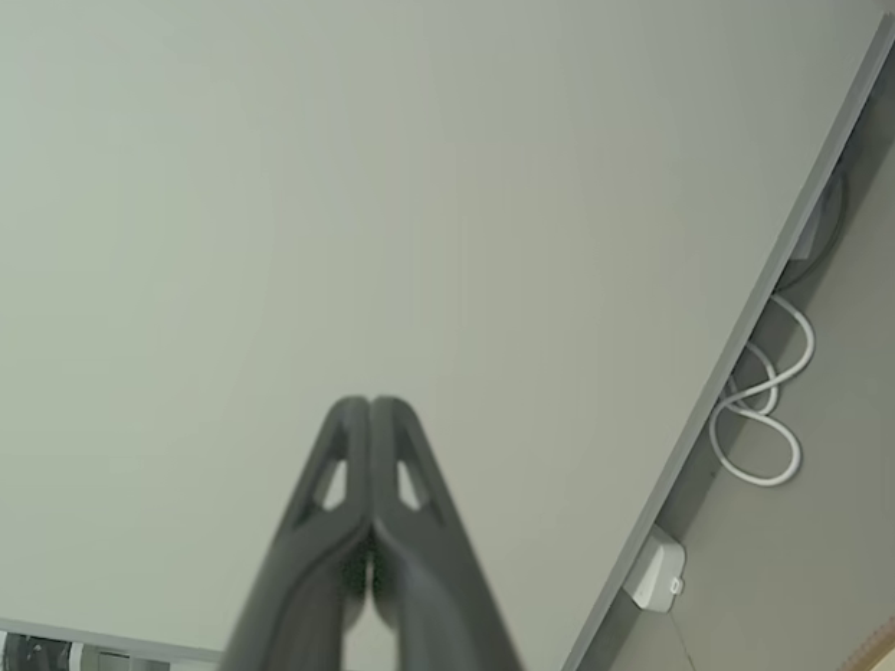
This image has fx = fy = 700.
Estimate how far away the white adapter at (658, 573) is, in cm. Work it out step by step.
Physical span ≈ 9.5 cm
Opposite edges: (642, 608), (674, 540)
Span in pixels = √((674 − 642)² + (608 − 540)²) = 75 px
Depth = focal length × physical span / span in pixels = 700 × 9.5 / 75 = 88.7 cm
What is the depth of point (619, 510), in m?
0.852
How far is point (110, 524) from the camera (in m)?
0.836
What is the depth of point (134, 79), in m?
0.596
